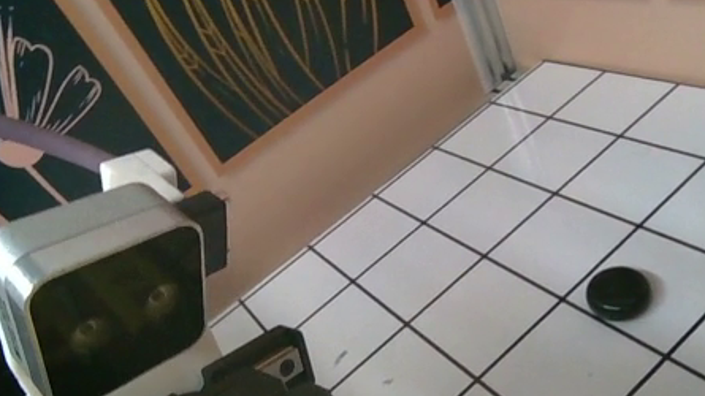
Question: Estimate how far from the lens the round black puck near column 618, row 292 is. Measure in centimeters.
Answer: The camera is 48.7 cm from the round black puck near column 618, row 292.

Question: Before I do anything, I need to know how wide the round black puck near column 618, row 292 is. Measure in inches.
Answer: I'd estimate 1.8 in.

